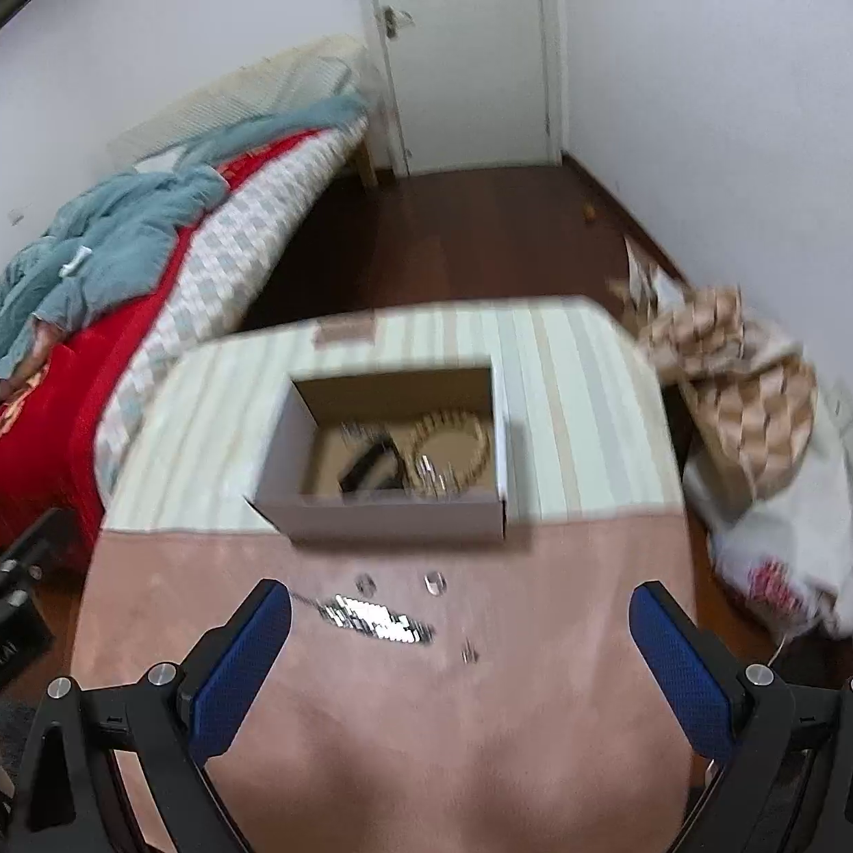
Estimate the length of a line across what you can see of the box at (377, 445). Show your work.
True size ≈ 13.7 cm
Edge pixels: (377, 372), (377, 541)
Size in pixels = 541 - 372 = 169 px
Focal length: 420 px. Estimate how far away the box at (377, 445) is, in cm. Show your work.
Distance = focal length * true size / size in pixels = 420 * 13.7 / 169 = 34.0 cm
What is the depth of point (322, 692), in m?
0.26
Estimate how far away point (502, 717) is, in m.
0.25
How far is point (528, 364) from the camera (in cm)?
41.0
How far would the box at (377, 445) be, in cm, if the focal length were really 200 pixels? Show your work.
Distance = focal length * true size / size in pixels = 200 * 13.7 / 169 = 16.2 cm
